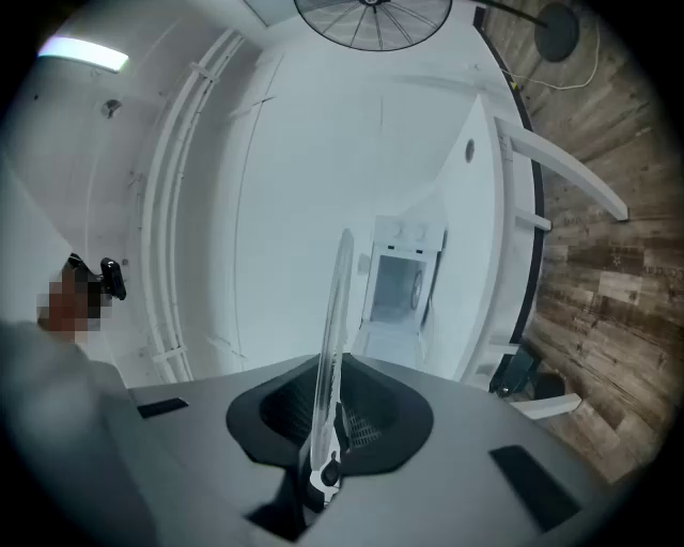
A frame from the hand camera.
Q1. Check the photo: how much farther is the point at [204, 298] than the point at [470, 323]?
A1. ~45.7 in

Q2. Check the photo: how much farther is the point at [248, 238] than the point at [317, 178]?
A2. ~8.7 in

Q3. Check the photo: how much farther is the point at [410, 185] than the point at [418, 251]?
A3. ~8.4 in

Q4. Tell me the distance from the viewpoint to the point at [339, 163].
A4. ~34.4 in

